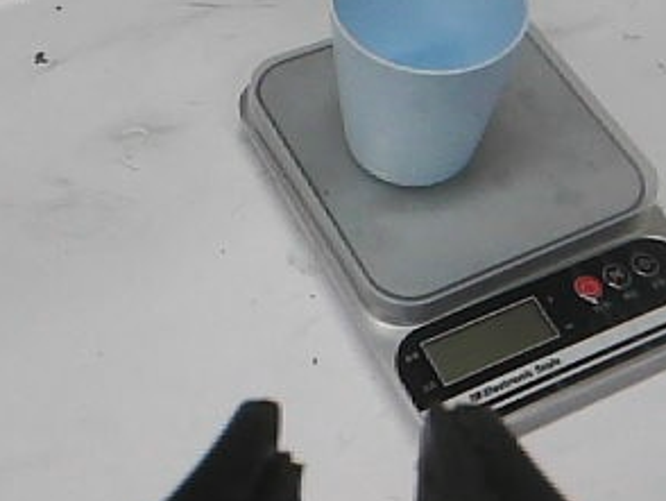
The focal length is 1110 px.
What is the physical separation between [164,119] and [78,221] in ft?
0.226

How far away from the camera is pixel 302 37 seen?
564 mm

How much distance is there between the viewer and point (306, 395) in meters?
0.447

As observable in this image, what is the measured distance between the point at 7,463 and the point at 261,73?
0.195m

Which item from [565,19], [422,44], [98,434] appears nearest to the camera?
[98,434]

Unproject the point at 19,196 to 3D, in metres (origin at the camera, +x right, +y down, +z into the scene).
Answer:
(-0.139, -0.024, 0.501)

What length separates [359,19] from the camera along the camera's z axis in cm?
43.9

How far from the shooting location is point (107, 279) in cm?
47.7

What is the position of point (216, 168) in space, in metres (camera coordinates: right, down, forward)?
(-0.054, -0.038, 0.513)

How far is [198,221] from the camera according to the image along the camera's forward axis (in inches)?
19.50

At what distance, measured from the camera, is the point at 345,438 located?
43.6 centimetres

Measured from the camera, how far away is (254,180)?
510 mm

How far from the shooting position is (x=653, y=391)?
452 mm

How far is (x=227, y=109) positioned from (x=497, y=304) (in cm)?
17.1

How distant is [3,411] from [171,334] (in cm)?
7.0

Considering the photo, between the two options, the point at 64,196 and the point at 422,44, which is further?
the point at 64,196

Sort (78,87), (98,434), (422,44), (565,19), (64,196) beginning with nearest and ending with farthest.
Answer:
1. (98,434)
2. (422,44)
3. (64,196)
4. (78,87)
5. (565,19)

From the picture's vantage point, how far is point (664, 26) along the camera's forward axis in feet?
1.894

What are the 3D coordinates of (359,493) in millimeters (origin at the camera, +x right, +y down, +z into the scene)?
(10, 92, 423)

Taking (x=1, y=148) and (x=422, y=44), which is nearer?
(x=422, y=44)

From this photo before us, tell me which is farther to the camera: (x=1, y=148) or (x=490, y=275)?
(x=1, y=148)

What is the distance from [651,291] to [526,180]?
0.226 ft

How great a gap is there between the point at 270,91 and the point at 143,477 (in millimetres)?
174
